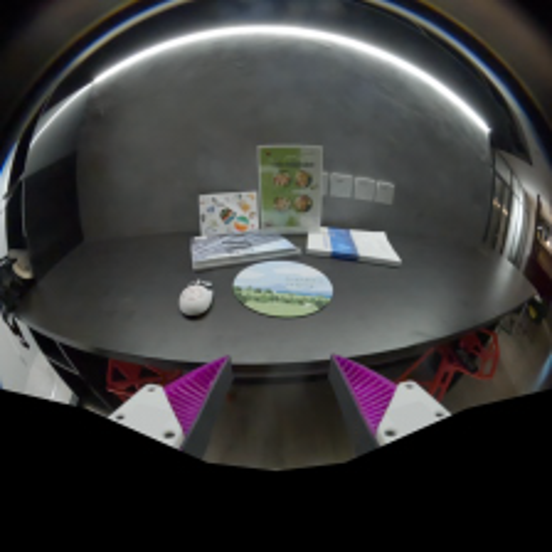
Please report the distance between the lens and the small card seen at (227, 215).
740 mm
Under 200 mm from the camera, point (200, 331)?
Nope
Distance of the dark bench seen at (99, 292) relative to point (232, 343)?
405 mm
